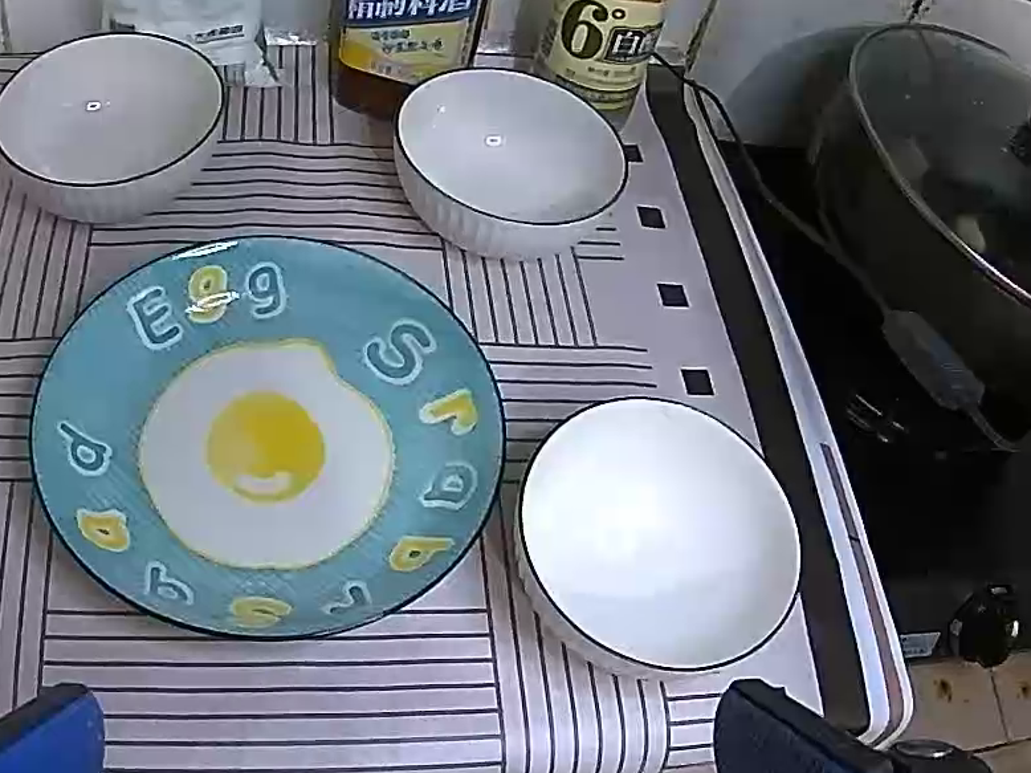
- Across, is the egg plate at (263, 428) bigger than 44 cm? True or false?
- false
